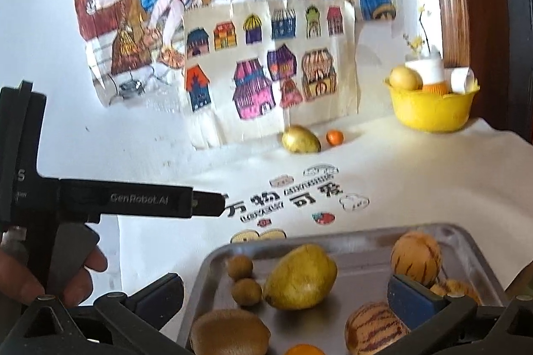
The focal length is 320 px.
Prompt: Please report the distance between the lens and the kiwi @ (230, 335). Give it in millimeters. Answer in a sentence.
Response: The depth of the kiwi @ (230, 335) is 225 millimeters.

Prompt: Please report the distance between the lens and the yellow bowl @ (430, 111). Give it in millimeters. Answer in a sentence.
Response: The depth of the yellow bowl @ (430, 111) is 543 millimeters.

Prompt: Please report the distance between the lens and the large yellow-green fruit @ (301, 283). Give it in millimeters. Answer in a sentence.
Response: The depth of the large yellow-green fruit @ (301, 283) is 264 millimeters.

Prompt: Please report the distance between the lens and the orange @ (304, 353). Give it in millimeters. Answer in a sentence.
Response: The depth of the orange @ (304, 353) is 213 millimeters.

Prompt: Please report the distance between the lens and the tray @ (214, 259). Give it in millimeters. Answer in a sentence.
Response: The depth of the tray @ (214, 259) is 352 millimeters.

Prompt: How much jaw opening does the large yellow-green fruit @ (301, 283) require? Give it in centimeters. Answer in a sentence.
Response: The large yellow-green fruit @ (301, 283) is roughly 6.7 centimeters across.

